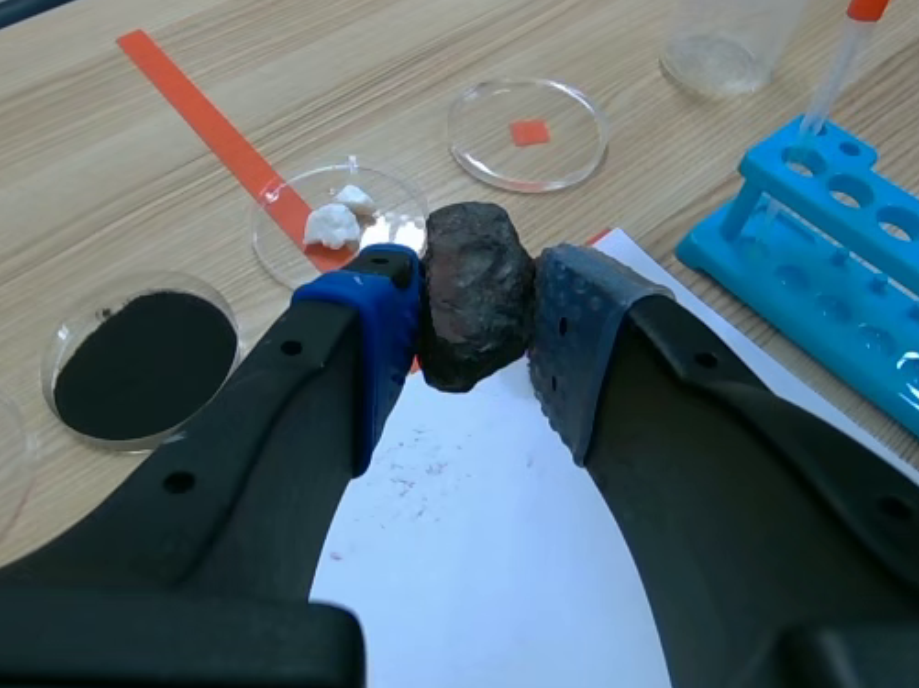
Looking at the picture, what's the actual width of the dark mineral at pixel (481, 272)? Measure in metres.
Roughly 0.022 m
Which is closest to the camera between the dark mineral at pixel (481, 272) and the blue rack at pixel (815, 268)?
The dark mineral
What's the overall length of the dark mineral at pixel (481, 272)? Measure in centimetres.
Roughly 3.8 cm
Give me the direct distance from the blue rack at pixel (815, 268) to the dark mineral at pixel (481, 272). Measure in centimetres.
Roughly 25.9 cm
